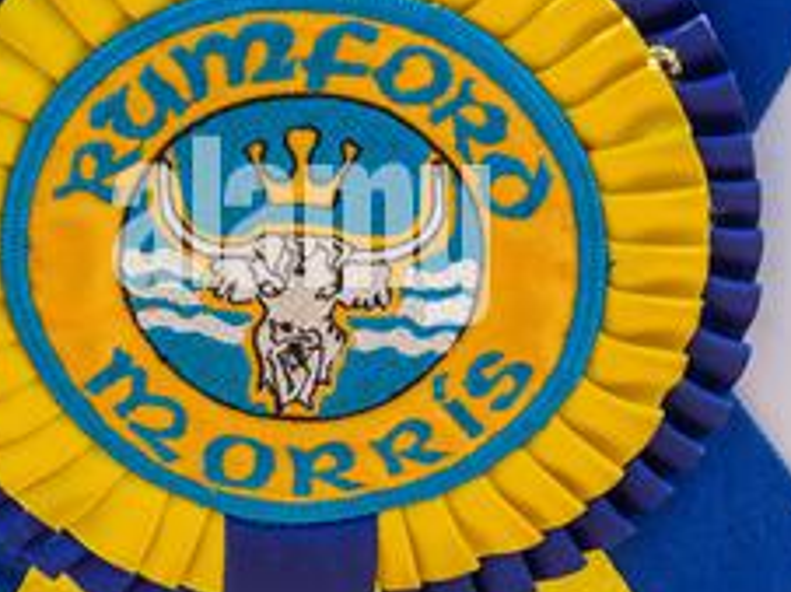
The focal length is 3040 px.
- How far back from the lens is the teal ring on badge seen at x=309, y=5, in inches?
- Depth: 16.3 inches.
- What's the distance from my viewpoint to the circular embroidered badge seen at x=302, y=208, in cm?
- About 42.2 centimetres.
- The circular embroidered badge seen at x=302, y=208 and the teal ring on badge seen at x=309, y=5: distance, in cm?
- Roughly 2.8 centimetres in a straight line.
